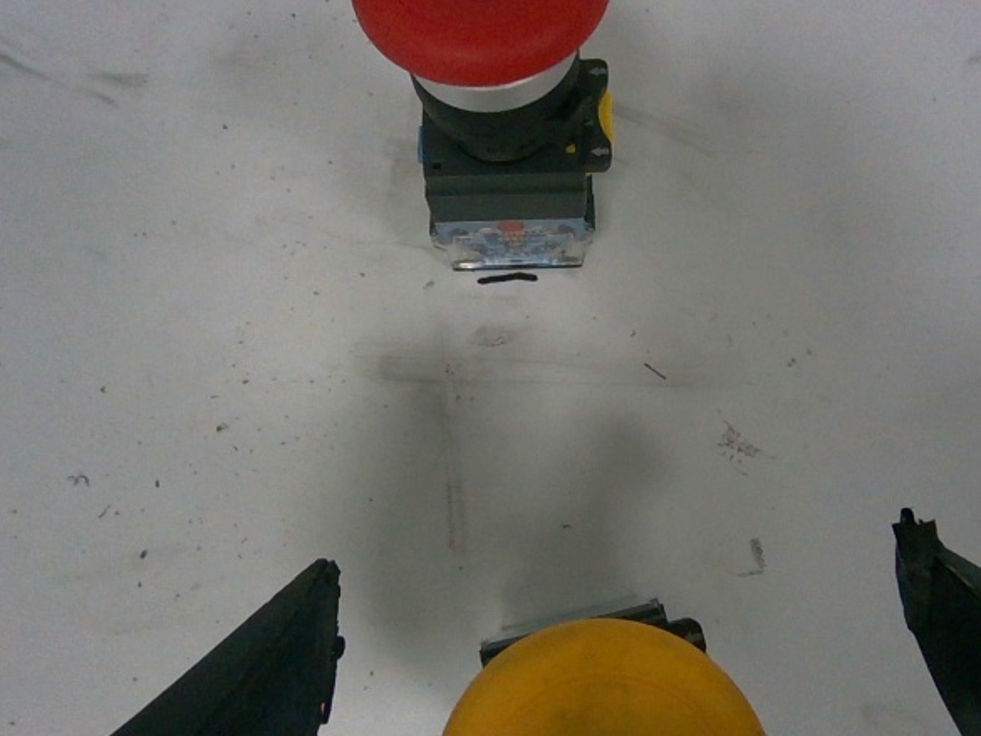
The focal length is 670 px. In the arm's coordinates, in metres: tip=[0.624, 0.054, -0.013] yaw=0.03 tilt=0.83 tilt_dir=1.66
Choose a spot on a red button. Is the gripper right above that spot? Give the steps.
Red button: pixel (463, 42)
Spot straight below the gripper: (584, 580)
Gap right in the picture ~ -0.018 m
Gap up in the picture ~ 0.069 m
Picture right, in the arm's axes = (cos(yaw), sin(yaw)) = (cos(0.03), sin(0.03)) = (1.000, 0.030)
Picture up, in the arm's axes = (-sin(yaw), cos(yaw)) = (-0.030, 1.000)
Move = gap right * picture right + gap up * picture up = -0.018 * (1.000, 0.030) + 0.069 * (-0.030, 1.000) = (-0.020, 0.068) m
Target = tip + move = (0.624, 0.054) + (-0.020, 0.068) = (0.604, 0.122) m
Length of the move = sqrt((-0.020)**2 + 0.068**2) = 0.071 m
Lined up (within 0.02 m)? 0.071 >= 0.02, so no
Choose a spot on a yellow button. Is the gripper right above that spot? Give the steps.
Yellow button: pixel (597, 711)
Spot straight below the gripper: (584, 580)
Gap right in the picture ~ 0.000 m
Gap up in the picture ~ -0.018 m
Picture right, in the arm's axes = (cos(yaw), sin(yaw)) = (cos(0.03), sin(0.03)) = (1.000, 0.030)
Picture up, in the arm's axes = (-sin(yaw), cos(yaw)) = (-0.030, 1.000)
Move = gap right * picture right + gap up * picture up = 0.000 * (1.000, 0.030) + (-0.018) * (-0.030, 1.000) = (0.001, -0.018) m
Target = tip + move = (0.624, 0.054) + (0.001, -0.018) = (0.625, 0.036) m
Length of the move = sqrt(0.001**2 + (-0.018)**2) = 0.018 m
Lined up (within 0.02 m)? 0.018 < 0.02, so yes
